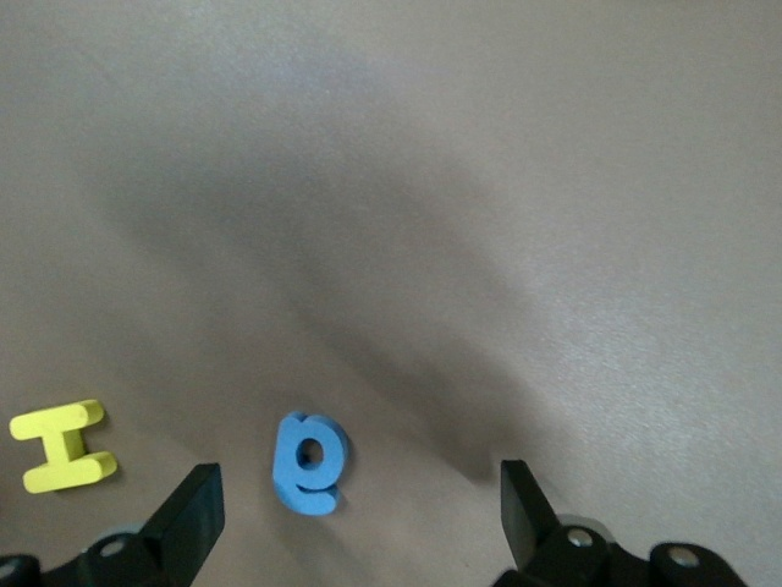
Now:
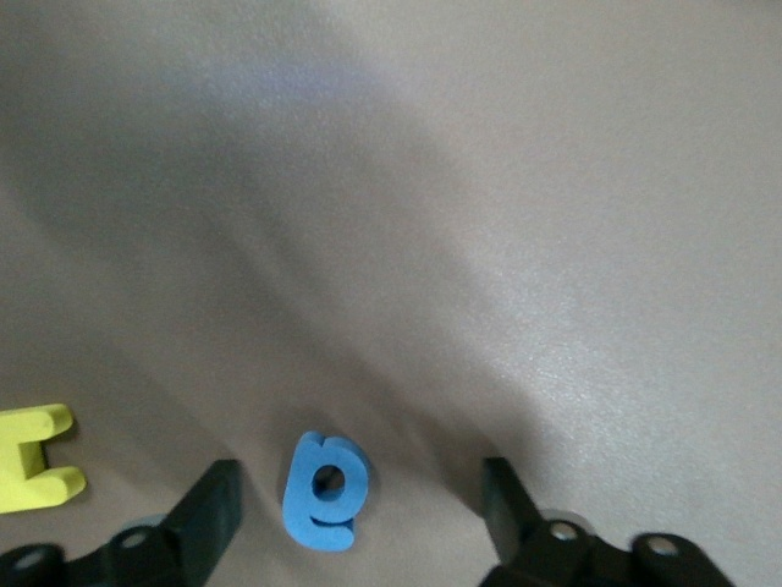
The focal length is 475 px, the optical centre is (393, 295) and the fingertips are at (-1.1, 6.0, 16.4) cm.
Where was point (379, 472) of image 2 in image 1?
[356, 444]
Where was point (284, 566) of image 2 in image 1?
[279, 531]
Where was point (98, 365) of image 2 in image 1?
[124, 363]
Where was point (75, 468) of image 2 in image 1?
[107, 452]
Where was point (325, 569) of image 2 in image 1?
[315, 532]
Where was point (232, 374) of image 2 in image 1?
[233, 363]
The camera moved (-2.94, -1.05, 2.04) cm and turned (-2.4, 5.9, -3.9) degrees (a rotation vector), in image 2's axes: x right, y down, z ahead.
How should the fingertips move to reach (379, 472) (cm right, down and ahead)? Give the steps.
Match in image 1: (356, 444)
Lens distortion: small
Corrected for the turn = (356, 444) rotated by (2.4, -5.9, 3.9) degrees = (298, 420)
Parallax in x = 298 - 379 = -81 px
Pixels from centre = 298 - 393 = -95 px
Depth = (focal length · move right - pixels from centre · move ahead) / parallax = (475 · (-2.94) - (-95) · 2.04) / (-81) = (-1396.5 - (-193.8)) / (-81) = -1202.7 / (-81) = 14.8 cm
Right of the camera = (x - centre x) · depth / focal length = (379 - 393) · 14.8 / 475 = -0.4 cm
Down from the camera = (y - centre y) · depth / focal length = (472 - 295) · 14.8 / 475 = 5.5 cm
From the fingertips = (right, down, depth) - fingertips = (-0.4, 5.5, 14.8) - (-1.1, 6.0, 16.4) = (0.7, -0.5, -1.6) cm
Would the fingertips close on that exact spot? yes
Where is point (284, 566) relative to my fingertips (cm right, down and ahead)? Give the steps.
Match in image 1: (279, 531)
Lens distortion: small
Corrected for the turn = (279, 531) rotated by (2.4, -5.9, 3.9) degrees = (213, 504)
Parallax in x = 213 - 284 = -71 px
Pixels from centre = 213 - 393 = -180 px
Depth = (focal length · move right - pixels from centre · move ahead) / parallax = (475 · (-2.94) - (-180) · 2.04) / (-71) = (-1396.5 - (-367.2)) / (-71) = -1029.3 / (-71) = 14.5 cm
Right of the camera = (x - centre x) · depth / focal length = (284 - 393) · 14.5 / 475 = -3.3 cm
Down from the camera = (y - centre y) · depth / focal length = (566 - 295) · 14.5 / 475 = 8.3 cm
From the fingertips = (right, down, depth) - fingertips = (-3.3, 8.3, 14.5) - (-1.1, 6.0, 16.4) = (-2.2, 2.3, -1.9) cm
Would the fingertips close on that exact spot? no
